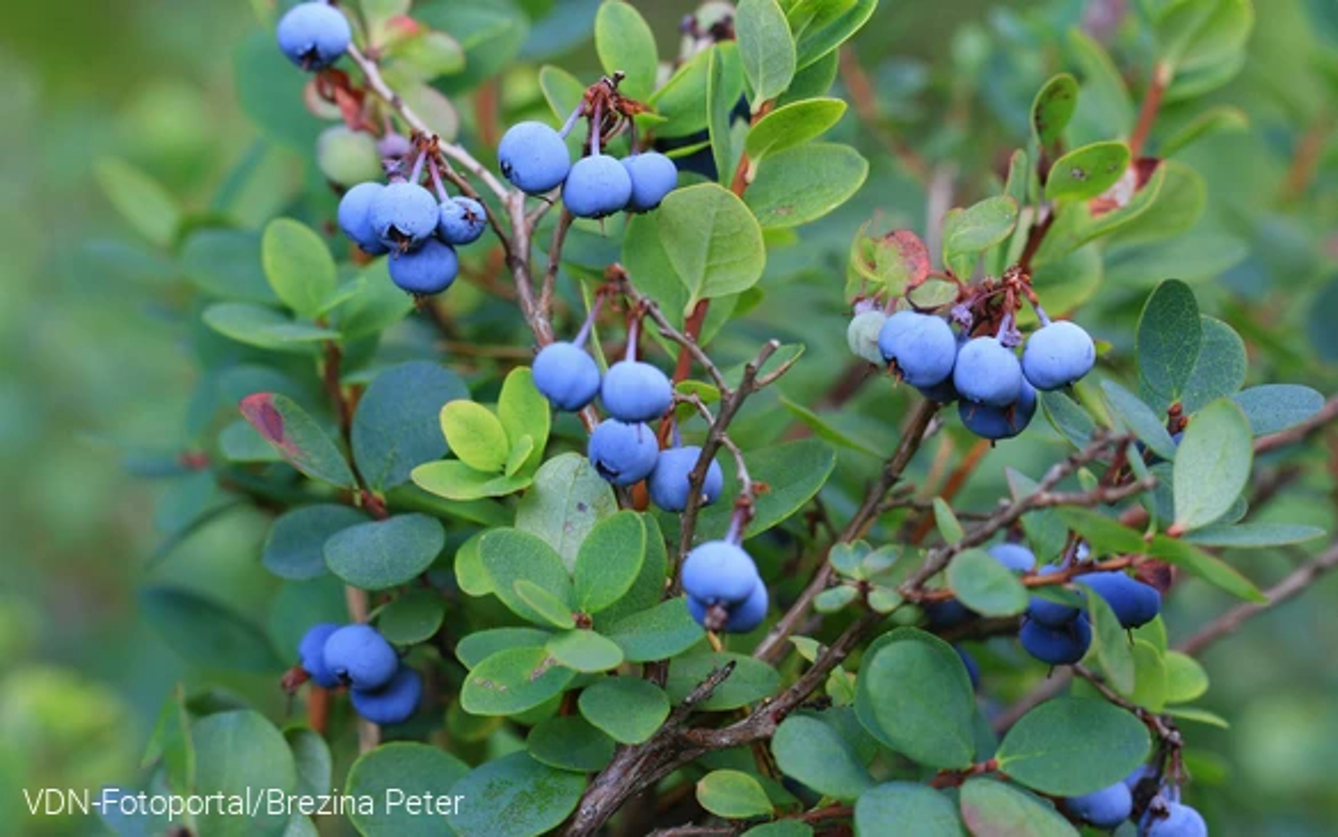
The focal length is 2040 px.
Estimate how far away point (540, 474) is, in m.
0.245
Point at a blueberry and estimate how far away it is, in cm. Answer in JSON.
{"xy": [1000, 415], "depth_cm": 23.5}
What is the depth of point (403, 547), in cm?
25.0
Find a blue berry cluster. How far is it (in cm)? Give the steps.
Pixel: (975, 364)
Edge pixels: (849, 341), (1085, 376)
Apparent span = √((1085 - 849)² + (376 - 341)²) = 239 px
True span ≈ 2.7 cm
Depth = focal length × true span / apparent span = 2040 × 2.7 / 239 = 23.0 cm
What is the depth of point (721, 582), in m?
0.212
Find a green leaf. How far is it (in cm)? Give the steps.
Pixel: (1073, 746)
Edge pixels: (996, 755), (1149, 739)
Apparent span = √((1149 - 996)² + (755 - 739)²) = 154 px
True span ≈ 1.7 cm
Depth = focal length × true span / apparent span = 2040 × 1.7 / 154 = 22.5 cm
